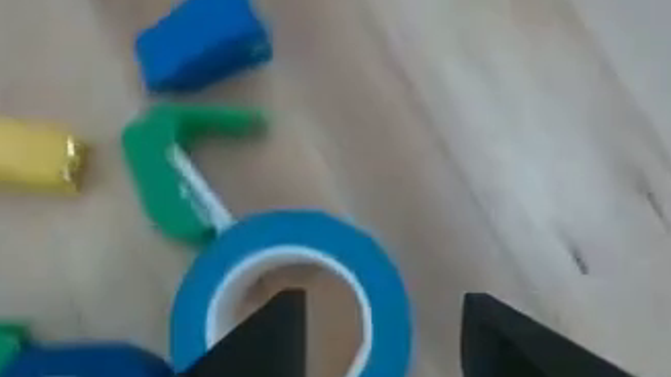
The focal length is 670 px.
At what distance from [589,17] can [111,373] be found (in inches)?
6.70

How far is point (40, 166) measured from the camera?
19.2 cm

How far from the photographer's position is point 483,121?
19.9 cm

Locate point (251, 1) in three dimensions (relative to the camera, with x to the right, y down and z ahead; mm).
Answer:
(-24, -54, 193)

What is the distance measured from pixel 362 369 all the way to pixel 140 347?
0.06m

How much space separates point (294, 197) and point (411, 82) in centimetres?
5.0

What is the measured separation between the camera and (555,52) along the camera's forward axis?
0.661 feet

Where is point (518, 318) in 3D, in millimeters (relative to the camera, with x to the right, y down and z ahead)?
(25, 18, 92)

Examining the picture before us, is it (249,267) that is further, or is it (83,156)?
(83,156)

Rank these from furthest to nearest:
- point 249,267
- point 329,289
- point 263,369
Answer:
point 329,289, point 249,267, point 263,369

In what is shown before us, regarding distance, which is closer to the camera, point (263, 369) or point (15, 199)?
point (263, 369)

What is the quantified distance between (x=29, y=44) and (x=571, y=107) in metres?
0.17

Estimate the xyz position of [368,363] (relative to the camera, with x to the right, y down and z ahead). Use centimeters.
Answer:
(0.8, 4.3, 16.4)

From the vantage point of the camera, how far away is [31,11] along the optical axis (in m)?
0.22

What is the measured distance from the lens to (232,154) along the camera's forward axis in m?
0.20

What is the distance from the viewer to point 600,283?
187 millimetres

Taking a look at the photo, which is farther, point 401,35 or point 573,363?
point 401,35

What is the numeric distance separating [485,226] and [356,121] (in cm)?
4.9

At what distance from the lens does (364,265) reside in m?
0.17

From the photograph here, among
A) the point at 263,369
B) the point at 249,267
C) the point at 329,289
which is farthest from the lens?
the point at 329,289

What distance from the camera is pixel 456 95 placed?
20.2 cm

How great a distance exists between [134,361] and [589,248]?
0.423 ft

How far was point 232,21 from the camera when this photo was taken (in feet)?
0.62
